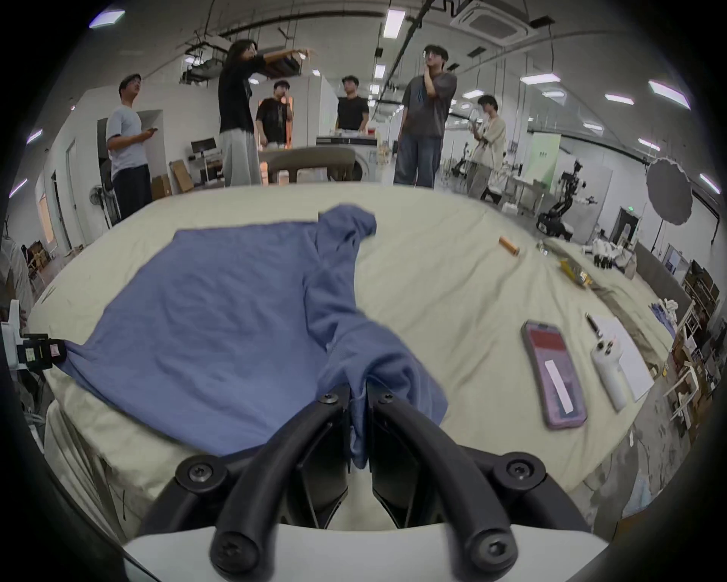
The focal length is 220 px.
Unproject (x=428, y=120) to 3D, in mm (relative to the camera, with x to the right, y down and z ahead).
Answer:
(544, -1445, 1393)

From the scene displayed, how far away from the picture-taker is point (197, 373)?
184mm

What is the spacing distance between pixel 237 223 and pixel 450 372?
58.5 centimetres

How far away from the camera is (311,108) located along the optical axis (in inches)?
187.33

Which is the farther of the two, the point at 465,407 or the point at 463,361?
the point at 463,361

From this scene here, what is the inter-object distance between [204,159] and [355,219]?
21.238ft

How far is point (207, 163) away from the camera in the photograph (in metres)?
4.12

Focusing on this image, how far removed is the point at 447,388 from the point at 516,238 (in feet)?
2.07

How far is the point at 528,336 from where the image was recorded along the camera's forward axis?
0.794 ft

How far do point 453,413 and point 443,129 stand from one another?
6.871ft

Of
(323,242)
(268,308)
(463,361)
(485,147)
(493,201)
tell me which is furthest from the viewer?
(493,201)

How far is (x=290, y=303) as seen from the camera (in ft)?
0.93

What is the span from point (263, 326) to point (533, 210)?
20.605ft

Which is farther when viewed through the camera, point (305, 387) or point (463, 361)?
point (463, 361)

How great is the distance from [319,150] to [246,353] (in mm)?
1183

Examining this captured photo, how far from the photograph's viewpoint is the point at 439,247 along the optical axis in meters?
0.44

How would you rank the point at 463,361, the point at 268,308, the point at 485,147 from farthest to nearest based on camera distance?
the point at 485,147 → the point at 268,308 → the point at 463,361

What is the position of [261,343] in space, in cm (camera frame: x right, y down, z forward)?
(-12.0, 6.1, 22.9)

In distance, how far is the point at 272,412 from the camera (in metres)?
0.17

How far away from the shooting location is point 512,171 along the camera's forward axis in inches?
145.13

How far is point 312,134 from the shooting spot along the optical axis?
5.31m

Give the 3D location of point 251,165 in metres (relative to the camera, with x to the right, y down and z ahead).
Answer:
(-0.820, -0.919, 1.261)
